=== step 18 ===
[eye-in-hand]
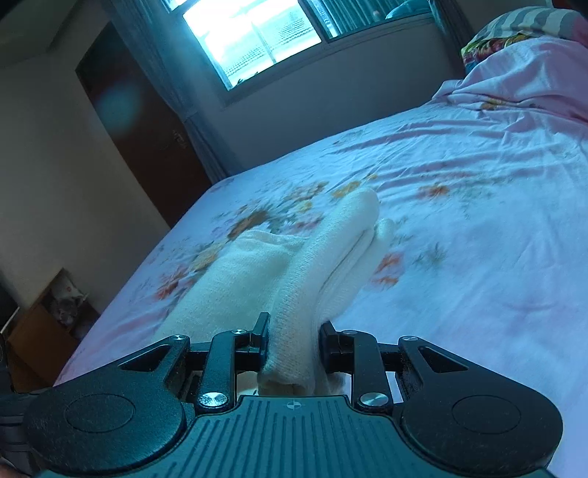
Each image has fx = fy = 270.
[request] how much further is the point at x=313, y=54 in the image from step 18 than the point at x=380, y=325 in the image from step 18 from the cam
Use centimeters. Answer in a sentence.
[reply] The point at x=313, y=54 in the image from step 18 sits 118 cm further back.
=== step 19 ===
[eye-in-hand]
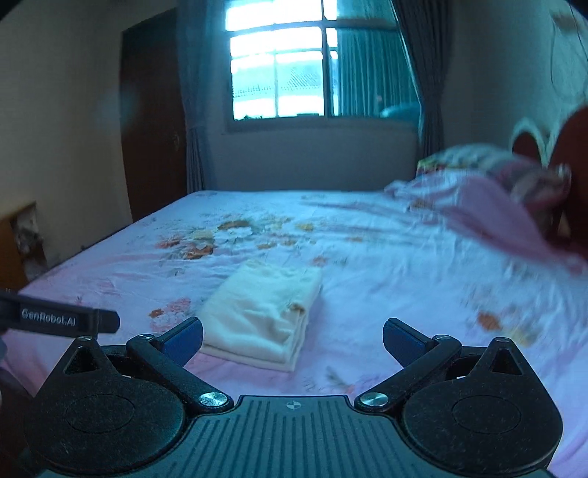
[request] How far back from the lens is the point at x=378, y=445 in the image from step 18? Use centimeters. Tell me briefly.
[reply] Close to 4 cm.
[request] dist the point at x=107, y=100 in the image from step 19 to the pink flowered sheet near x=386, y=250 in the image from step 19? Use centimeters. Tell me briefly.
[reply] Around 306 cm.
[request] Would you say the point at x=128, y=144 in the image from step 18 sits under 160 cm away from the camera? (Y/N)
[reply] N
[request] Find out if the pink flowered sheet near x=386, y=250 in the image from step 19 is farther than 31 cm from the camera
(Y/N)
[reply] Y
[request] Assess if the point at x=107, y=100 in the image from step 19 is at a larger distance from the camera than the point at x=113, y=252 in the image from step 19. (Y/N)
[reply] Y
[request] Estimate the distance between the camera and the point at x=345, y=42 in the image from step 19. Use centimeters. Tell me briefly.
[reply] 181 cm, roughly.
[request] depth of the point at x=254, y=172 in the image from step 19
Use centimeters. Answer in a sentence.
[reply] That's 224 cm.
